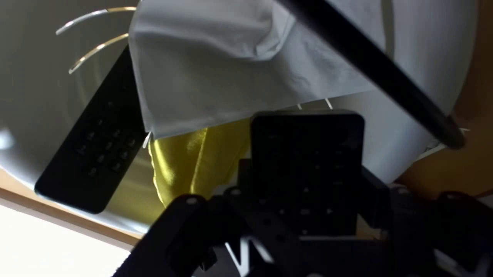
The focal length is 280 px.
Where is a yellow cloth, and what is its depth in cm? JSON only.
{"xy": [195, 157], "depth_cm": 20.2}
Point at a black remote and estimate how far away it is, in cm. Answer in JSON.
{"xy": [83, 174], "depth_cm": 17.8}
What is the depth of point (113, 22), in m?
0.21
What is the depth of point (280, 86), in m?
0.20
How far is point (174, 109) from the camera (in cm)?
16.0
